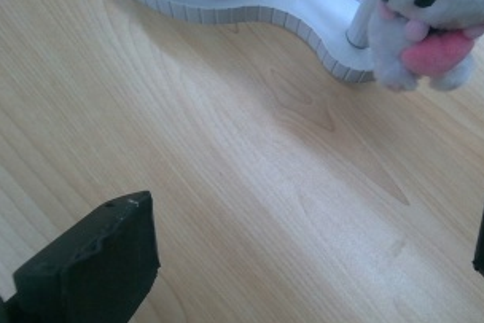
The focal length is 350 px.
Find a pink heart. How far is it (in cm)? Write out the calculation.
Location: (433, 54)
Opposite edges: (430, 37), (448, 71)
Size in pixels = sqrt((448 - 430)^2 + (71 - 37)^2) = 38 px
True size ≈ 1.9 cm
Distance from the camera = focal length * true size / size in pixels = 350 * 1.9 / 38 = 17.5 cm
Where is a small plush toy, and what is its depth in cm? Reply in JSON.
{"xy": [427, 26], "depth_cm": 16.0}
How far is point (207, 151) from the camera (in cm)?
22.9
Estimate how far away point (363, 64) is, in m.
0.242
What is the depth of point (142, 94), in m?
0.232
